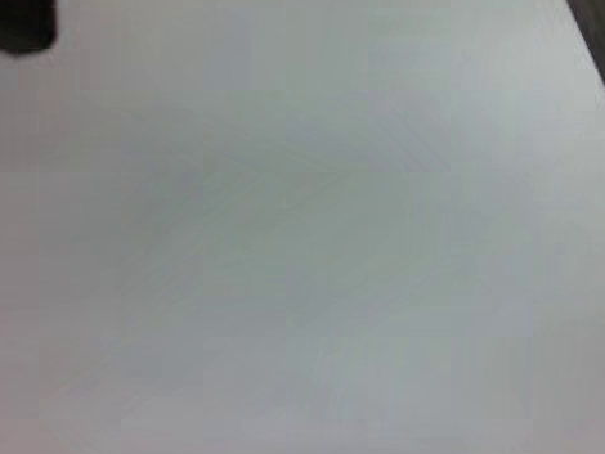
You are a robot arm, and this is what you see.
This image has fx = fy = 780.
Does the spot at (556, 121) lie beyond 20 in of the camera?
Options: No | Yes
No
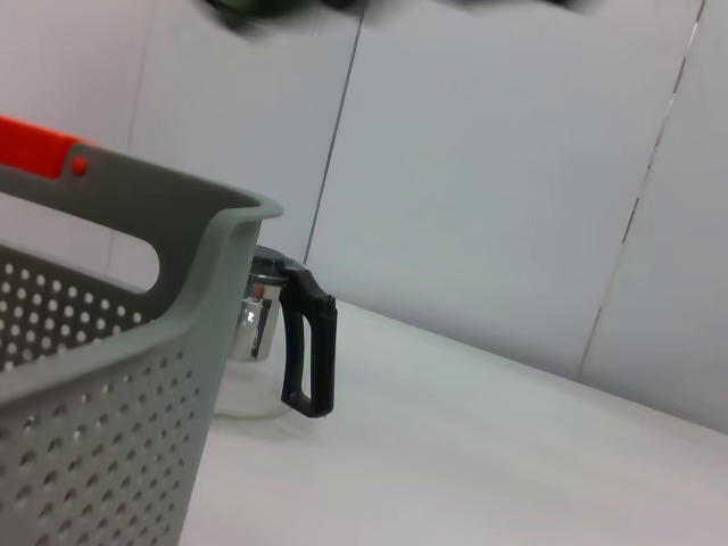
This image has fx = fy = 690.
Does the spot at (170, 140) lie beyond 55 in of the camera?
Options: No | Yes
No
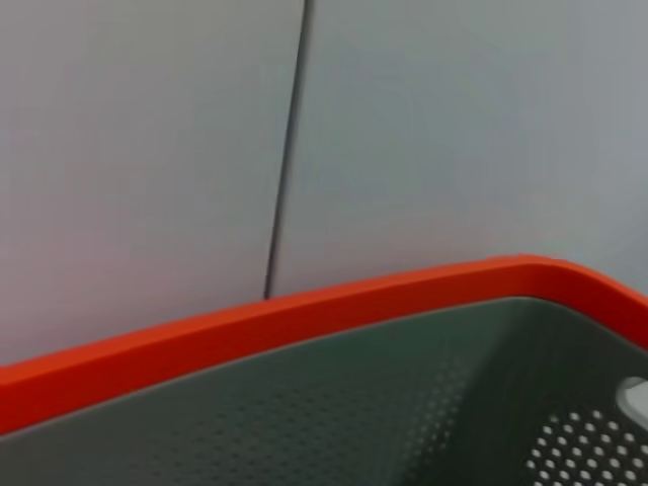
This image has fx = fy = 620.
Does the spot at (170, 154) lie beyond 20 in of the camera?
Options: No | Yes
No
